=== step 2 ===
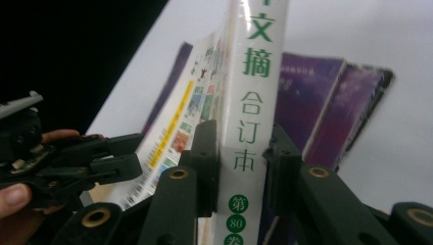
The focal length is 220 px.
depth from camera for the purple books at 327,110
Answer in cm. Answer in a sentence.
The purple books at 327,110 are at a depth of 16.2 cm.
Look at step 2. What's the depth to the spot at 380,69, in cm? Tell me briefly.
The camera depth at the spot at 380,69 is 16.6 cm.
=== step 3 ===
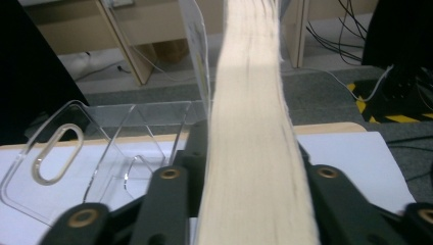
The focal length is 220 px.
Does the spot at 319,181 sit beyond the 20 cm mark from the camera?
nope
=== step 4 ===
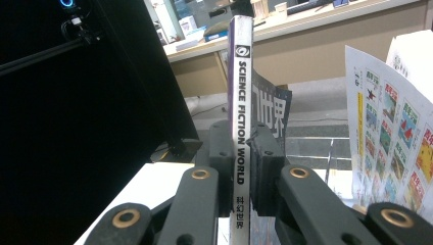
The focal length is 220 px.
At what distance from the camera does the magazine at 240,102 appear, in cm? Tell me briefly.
The magazine at 240,102 sits 8.8 cm from the camera.
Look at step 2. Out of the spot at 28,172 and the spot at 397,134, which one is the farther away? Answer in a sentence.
Of the spot at 28,172 and the spot at 397,134, the more distant from the viewpoint is the spot at 28,172.
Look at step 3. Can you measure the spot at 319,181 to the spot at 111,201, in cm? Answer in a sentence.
Measured point to point, the spot at 319,181 and the spot at 111,201 are 34.2 cm apart.
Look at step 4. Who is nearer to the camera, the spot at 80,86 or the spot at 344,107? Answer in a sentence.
In the depth comparison of the spot at 80,86 and the spot at 344,107, the closer one is the spot at 80,86.
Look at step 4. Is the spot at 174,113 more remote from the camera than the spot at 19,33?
yep
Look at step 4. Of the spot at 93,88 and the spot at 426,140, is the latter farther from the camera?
nope
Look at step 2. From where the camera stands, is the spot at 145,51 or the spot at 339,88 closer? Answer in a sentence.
The spot at 145,51 and the spot at 339,88 differ in depth, and the closer of them is the spot at 339,88.
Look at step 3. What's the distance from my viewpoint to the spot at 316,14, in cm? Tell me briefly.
The spot at 316,14 is at a depth of 131.4 cm.
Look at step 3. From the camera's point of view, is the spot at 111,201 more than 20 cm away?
yep
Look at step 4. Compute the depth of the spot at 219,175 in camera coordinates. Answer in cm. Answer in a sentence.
The z-distance from the camera to the spot at 219,175 is 7.8 cm.
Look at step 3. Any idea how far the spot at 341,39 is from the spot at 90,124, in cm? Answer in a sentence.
The vector from the spot at 341,39 to the spot at 90,124 has a length of 191.3 cm.
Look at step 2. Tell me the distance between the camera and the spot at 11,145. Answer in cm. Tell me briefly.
The spot at 11,145 is at a depth of 20.0 cm.
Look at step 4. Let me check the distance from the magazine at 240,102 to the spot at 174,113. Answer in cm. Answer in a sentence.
As the crow flies, the magazine at 240,102 to the spot at 174,113 is 156.9 cm.
